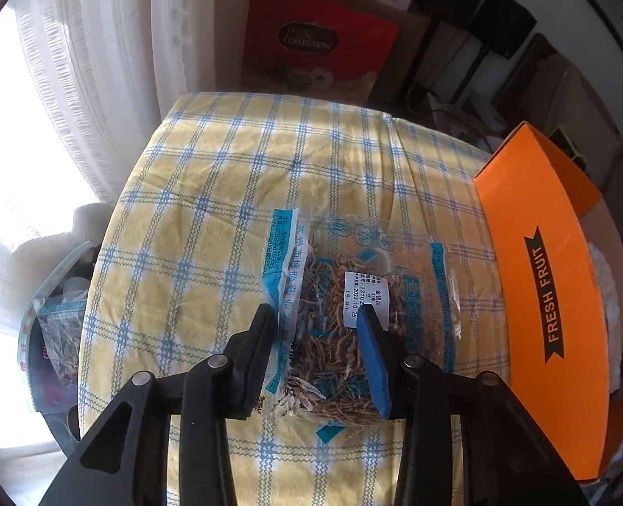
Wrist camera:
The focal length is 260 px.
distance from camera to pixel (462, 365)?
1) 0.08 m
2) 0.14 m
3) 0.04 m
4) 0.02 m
2
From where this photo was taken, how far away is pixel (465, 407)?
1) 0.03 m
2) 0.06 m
2
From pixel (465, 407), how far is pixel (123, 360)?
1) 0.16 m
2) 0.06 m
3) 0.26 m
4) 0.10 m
1
